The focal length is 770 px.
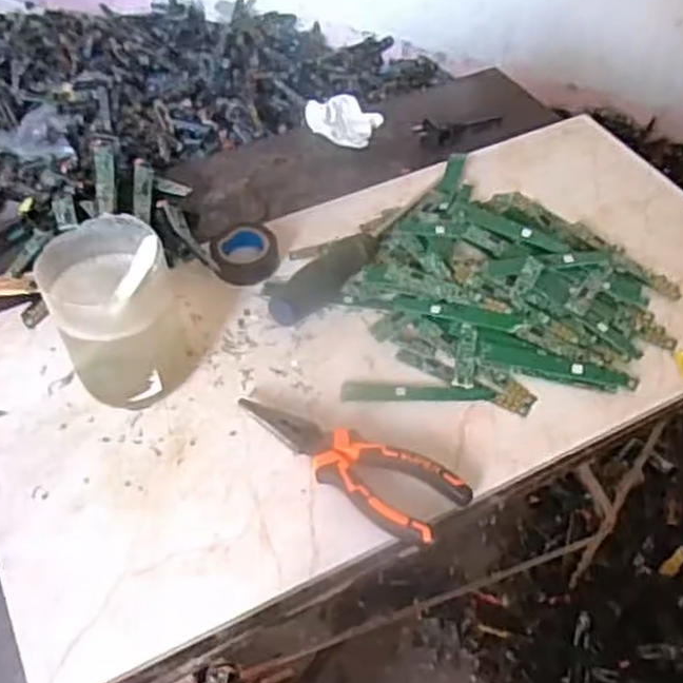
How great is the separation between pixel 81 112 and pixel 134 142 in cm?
12.3

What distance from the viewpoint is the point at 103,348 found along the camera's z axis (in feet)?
1.572

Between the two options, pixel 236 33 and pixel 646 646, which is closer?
pixel 646 646

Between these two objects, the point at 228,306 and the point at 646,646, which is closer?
the point at 228,306

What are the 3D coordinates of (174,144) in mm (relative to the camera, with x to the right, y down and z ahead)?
(-291, -342, 1359)

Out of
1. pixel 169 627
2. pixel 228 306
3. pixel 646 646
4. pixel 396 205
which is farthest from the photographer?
pixel 646 646

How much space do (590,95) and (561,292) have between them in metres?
0.908

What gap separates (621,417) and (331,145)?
14.05 inches

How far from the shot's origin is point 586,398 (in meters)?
0.516

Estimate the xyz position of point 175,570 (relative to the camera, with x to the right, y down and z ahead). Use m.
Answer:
(-0.095, 0.132, 0.436)

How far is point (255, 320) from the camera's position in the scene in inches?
21.99

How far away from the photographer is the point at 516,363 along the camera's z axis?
1.738 feet

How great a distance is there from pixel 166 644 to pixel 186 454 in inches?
4.66

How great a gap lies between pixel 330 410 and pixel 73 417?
0.551 ft

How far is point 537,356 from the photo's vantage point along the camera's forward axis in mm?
532

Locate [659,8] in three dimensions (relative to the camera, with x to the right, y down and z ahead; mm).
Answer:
(494, -516, 1209)

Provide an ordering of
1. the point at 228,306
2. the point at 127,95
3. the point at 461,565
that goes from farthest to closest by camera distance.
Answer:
1. the point at 127,95
2. the point at 461,565
3. the point at 228,306

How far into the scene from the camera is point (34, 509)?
454mm

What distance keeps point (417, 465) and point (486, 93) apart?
18.34 inches

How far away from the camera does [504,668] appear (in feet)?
2.715

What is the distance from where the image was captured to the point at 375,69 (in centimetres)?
143.3

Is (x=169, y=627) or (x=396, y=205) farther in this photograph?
(x=396, y=205)

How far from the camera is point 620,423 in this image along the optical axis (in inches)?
19.99
